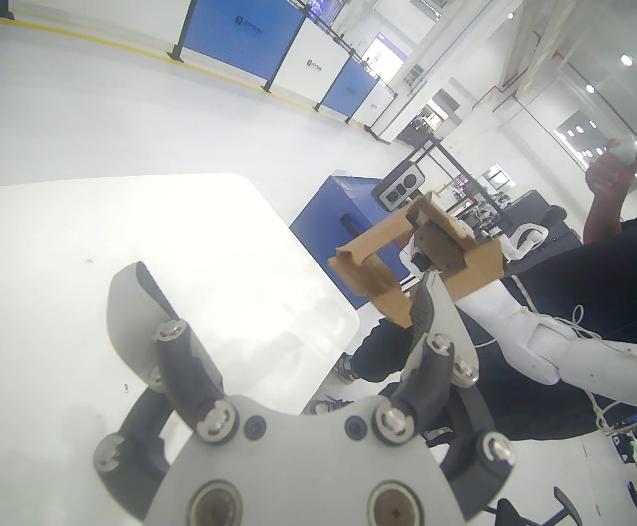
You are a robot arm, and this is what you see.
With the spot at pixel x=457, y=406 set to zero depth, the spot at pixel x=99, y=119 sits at 1.346 m.
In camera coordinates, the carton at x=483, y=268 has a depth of 0.165 m.
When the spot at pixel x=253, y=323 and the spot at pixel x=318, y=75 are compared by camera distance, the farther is the spot at pixel x=318, y=75.
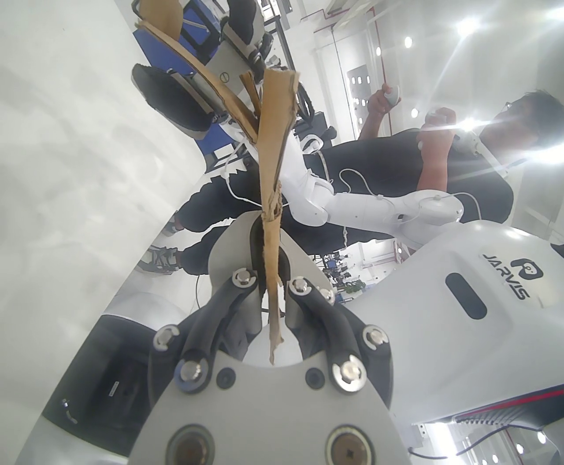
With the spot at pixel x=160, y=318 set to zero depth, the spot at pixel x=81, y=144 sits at -0.408 m.
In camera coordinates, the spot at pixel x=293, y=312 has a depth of 0.089 m.
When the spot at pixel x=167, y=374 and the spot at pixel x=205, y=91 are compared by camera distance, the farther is the spot at pixel x=205, y=91.
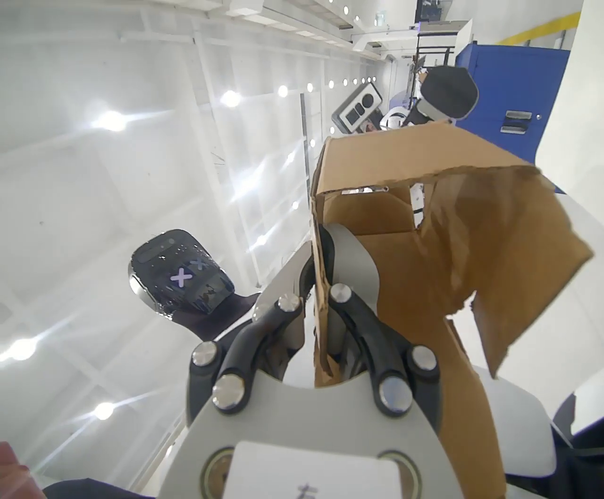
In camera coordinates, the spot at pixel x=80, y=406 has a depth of 2.772 m.
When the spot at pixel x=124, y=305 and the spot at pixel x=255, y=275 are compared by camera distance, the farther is the spot at pixel x=255, y=275.
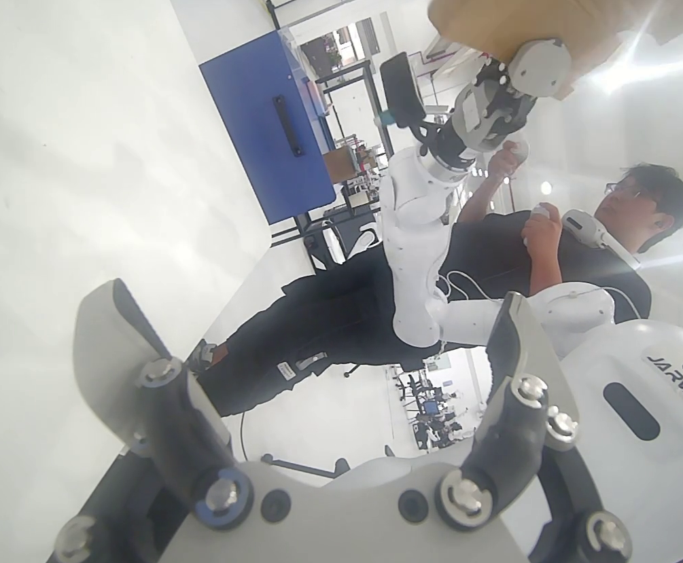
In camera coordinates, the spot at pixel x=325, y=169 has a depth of 0.821 m.
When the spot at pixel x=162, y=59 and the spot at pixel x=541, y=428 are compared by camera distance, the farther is the spot at pixel x=162, y=59.
